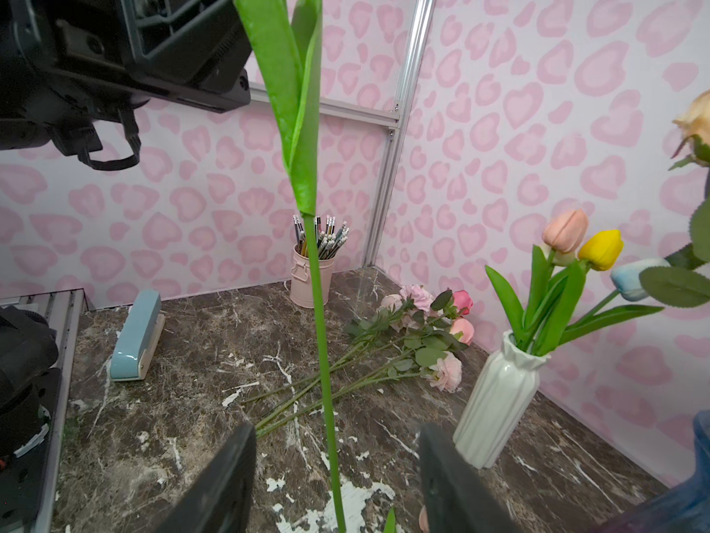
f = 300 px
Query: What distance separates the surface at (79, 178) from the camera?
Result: 49.4 cm.
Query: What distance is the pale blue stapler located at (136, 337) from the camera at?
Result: 41.9 cm.
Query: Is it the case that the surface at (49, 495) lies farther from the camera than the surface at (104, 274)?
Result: No.
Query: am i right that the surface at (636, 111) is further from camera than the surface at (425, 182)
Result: No.
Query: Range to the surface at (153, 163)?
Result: 55.0 cm.
